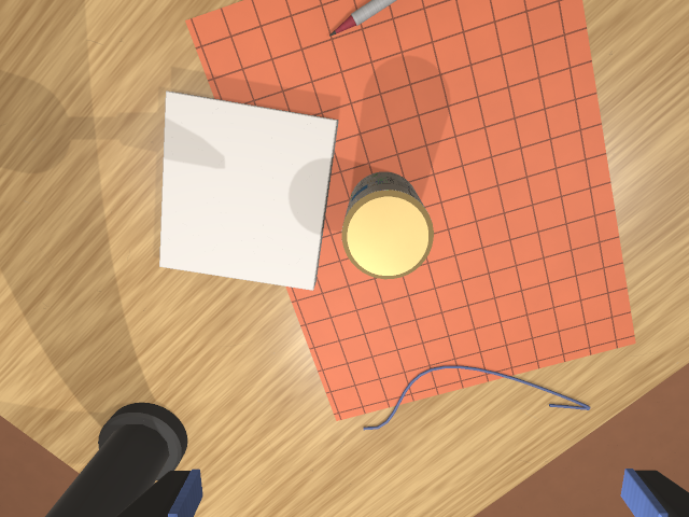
Q: Compute the depth of the can at pixel (387, 227) in camera coordinates.
A: I'd estimate 330 mm.
Q: How far off is the pen at pixel (363, 14) from whoever took this picture?
A: Roughly 393 mm from the viewpoint.
Q: How far away from the viewer does the box at pixel (244, 190) sit?
A: The box at pixel (244, 190) sits about 426 mm away.
Q: How much further from the lens than the surface at (233, 141) is the surface at (367, 406)?
A: I'd say 99 mm.
Q: closer one? the surface at (176, 368) / the surface at (601, 81)
A: The surface at (601, 81), I think.
Q: Estimate the true distance between the can at pixel (387, 227) and the box at pixel (244, 190).
A: I get 158 mm.
Q: Tell me the distance from the viewpoint to the surface at (661, 209).
A: I'd say 435 mm.
Q: Give an estimate of the distance between the surface at (367, 406) and the pen at pixel (363, 14).
A: Looks like 385 mm.
